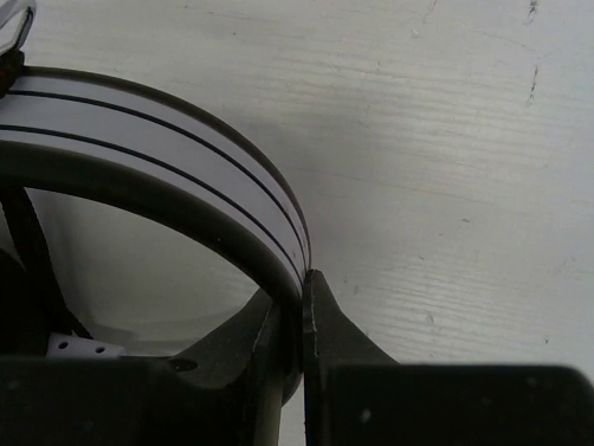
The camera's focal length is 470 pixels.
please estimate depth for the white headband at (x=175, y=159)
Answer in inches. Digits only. 3.7
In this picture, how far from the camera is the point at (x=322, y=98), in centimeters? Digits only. 19.3
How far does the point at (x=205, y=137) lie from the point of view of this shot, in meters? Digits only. 0.104
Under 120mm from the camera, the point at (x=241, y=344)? yes
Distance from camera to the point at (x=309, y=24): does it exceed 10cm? yes
